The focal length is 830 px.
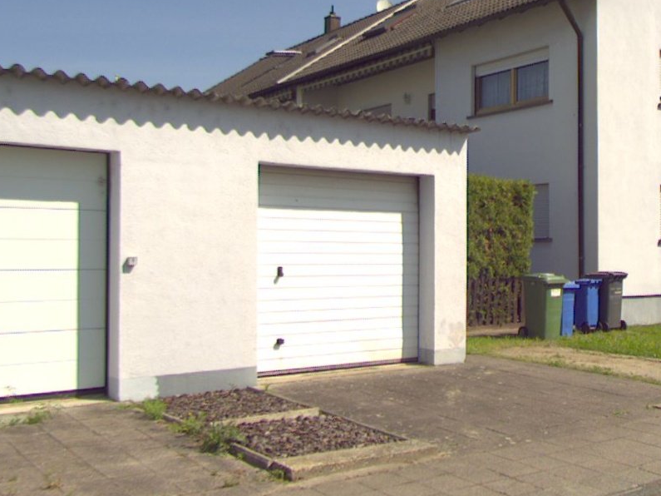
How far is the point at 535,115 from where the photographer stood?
17.2 metres

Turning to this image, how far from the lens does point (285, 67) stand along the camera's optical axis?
28.0 metres

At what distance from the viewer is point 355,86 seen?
25.6m

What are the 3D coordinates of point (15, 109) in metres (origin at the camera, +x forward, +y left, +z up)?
(7.61, 2.70, 1.16)

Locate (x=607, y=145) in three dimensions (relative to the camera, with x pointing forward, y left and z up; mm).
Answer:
(15839, -5512, 1966)

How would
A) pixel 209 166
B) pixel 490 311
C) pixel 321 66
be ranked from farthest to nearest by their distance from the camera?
pixel 321 66, pixel 490 311, pixel 209 166

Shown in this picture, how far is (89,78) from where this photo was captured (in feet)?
25.5

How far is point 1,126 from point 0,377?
215cm

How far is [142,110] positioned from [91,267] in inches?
60.1

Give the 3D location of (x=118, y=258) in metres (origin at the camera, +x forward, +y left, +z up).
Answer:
(8.13, 1.96, -0.09)

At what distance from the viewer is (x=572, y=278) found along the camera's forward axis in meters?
13.9

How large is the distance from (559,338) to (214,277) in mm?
6891

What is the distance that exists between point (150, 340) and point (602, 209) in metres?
10.4

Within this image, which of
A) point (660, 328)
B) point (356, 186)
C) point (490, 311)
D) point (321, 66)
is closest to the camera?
point (356, 186)

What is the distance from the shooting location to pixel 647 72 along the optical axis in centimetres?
1649

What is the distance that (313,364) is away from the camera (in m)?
9.49

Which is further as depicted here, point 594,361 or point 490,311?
point 490,311

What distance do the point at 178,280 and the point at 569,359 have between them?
5.41 metres

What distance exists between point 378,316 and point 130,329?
3.07 m

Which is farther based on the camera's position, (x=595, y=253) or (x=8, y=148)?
(x=595, y=253)

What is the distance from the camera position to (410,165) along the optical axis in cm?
985

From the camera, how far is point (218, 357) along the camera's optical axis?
8.61 metres

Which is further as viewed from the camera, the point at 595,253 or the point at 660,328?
the point at 595,253
